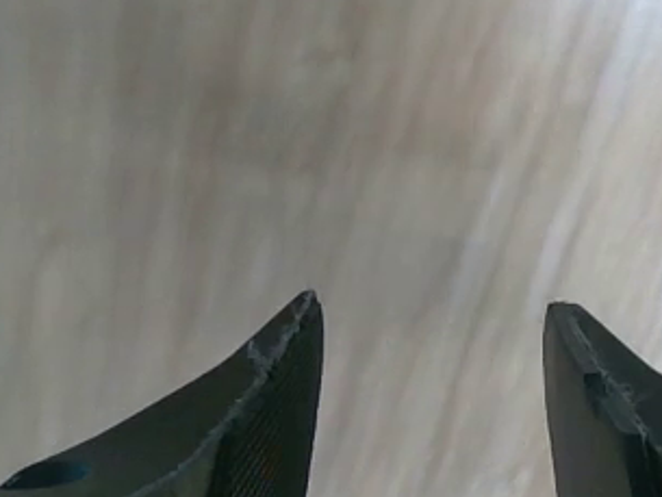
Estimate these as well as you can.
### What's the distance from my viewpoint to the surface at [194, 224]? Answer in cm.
~18.1 centimeters

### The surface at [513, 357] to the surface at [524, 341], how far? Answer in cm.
~0.5 centimeters

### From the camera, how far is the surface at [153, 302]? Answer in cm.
~19.1 centimeters

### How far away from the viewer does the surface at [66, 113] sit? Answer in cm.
~17.2 centimeters

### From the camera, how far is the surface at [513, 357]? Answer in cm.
~18.9 centimeters

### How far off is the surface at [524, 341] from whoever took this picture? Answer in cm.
~18.7 centimeters

